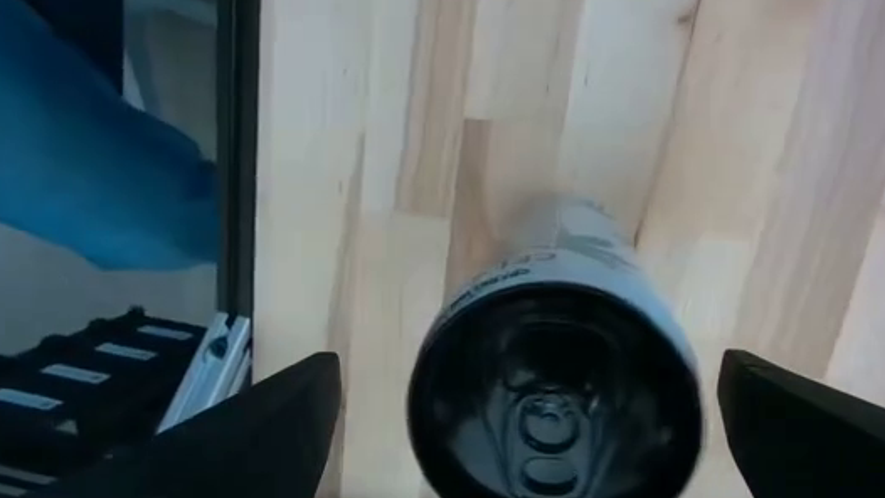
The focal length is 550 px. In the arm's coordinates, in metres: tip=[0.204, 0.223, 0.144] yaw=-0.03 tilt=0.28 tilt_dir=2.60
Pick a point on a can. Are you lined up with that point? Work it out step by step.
Can: at (554, 416)
Where the gripper would land: (544, 389)
Gap right in the picture ≈ 0.004 m
Gap up in the picture ≈ -0.002 m
Picture right, in the arm's axes = (cos(yaw), sin(yaw)) = (cos(-0.03), sin(-0.03)) = (1.000, -0.030)
Picture up, in the arm's axes = (-sin(yaw), cos(yaw)) = (0.030, 1.000)
Move = gap right × picture right + gap up × picture up = 0.004 × (1.000, -0.030) + (-0.002) × (0.030, 1.000) = (0.004, -0.002) m
Target = tip + move = (0.204, 0.223) + (0.004, -0.002) = (0.208, 0.221) m
Distance to move = √(0.004² + (-0.002)²) = 0.004 m
Lined up (within 0.02 m)? 0.004 < 0.02, so yes
